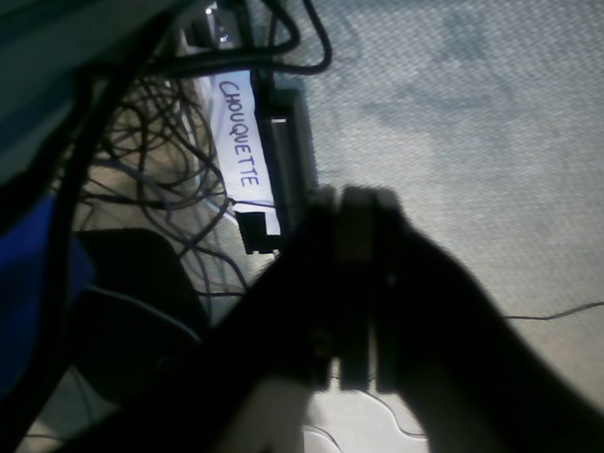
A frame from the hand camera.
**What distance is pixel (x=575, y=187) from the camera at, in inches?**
26in

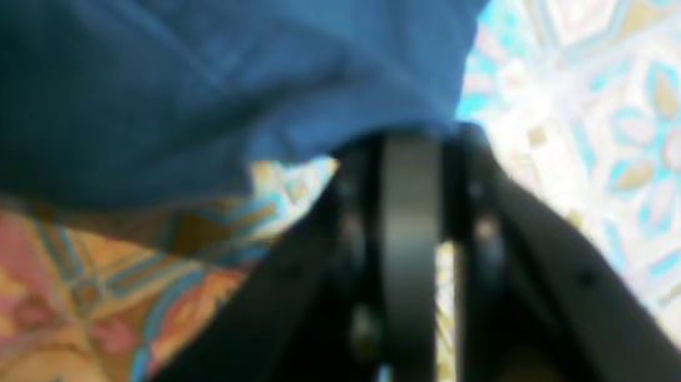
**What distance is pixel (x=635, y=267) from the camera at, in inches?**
10in

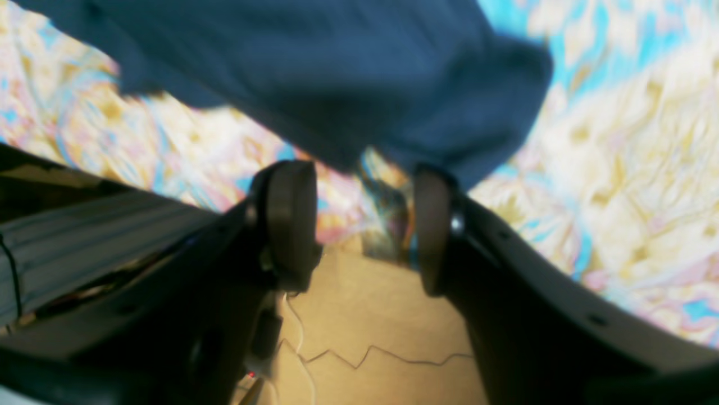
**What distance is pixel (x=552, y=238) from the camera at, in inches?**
6in

